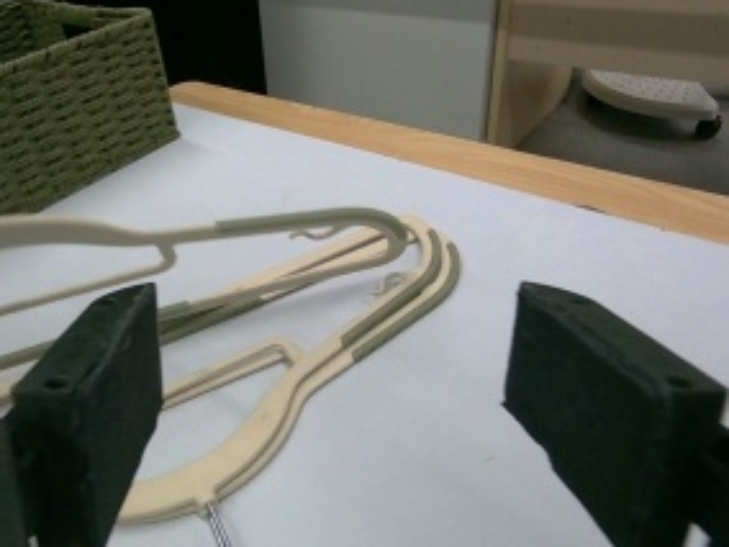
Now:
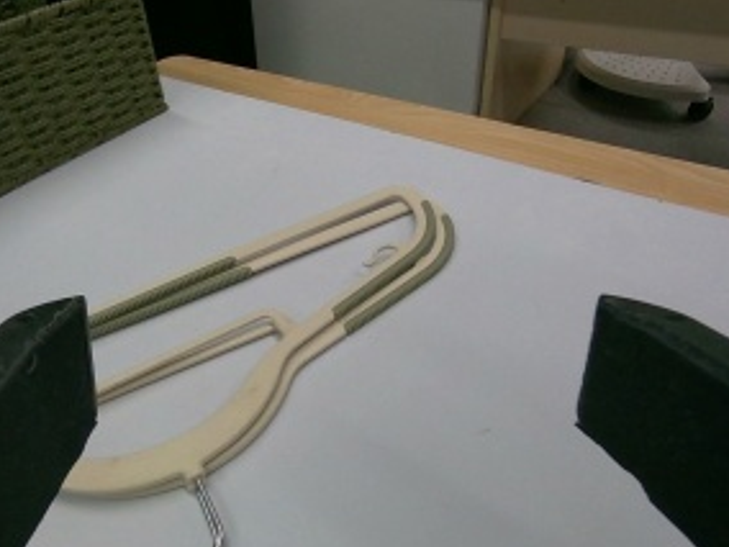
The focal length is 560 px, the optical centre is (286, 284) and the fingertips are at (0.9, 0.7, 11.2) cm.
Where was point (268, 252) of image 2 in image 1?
[280, 281]
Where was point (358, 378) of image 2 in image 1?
[365, 406]
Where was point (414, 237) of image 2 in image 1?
[421, 265]
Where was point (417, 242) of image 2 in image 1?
[423, 270]
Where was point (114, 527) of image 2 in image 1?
out of view
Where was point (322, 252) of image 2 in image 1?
[332, 281]
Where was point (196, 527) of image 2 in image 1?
out of view
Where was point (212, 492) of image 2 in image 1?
[224, 518]
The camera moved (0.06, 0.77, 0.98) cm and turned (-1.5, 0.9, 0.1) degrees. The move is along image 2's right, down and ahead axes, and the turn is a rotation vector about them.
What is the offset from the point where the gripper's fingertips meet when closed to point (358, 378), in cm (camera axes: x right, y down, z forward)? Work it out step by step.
In image 1: (365, 406)
Lens distortion: small
With the camera's turn undone = (365, 406) rotated by (1.5, -0.9, -0.1) degrees = (356, 390)
Shift in y = 390 - 378 = 12 px
Pixels from centre = 390 - 284 = 106 px
Depth = (focal length × move down - pixels from centre × move ahead) / shift = (560 × 0.77 - 106 × 0.98) / 12 = (431.2 - 103.88) / 12 = 327.32 / 12 = 27.3 cm
Right of the camera = (x - centre x) × depth / focal length = (358 - 286) × 27.3 / 560 = 3.5 cm
Down from the camera = (y - centre y) × depth / focal length = (378 - 284) × 27.3 / 560 = 4.6 cm
Offset = (right, down, depth) - fingertips = (3.5, 4.6, 27.3) - (0.9, 0.7, 11.2) = (2.6, 3.9, 16.1) cm
Between the fingers? no
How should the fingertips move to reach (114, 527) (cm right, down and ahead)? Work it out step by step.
In image 1: out of view, so can't triangulate
Depth by eye ≈ 23.1 cm
Right of the camera = (x - centre x) × depth / focal length = (114 - 286) × 23.1 / 560 = -7.1 cm
Down from the camera = (y - centre y) × depth / focal length = (527 - 284) × 23.1 / 560 = 10.0 cm
Offset = (right, down, depth) - fingertips = (-7.1, 10.0, 23.1) - (0.9, 0.7, 11.2) = (-8.0, 9.3, 11.9) cm
Between the fingers? no
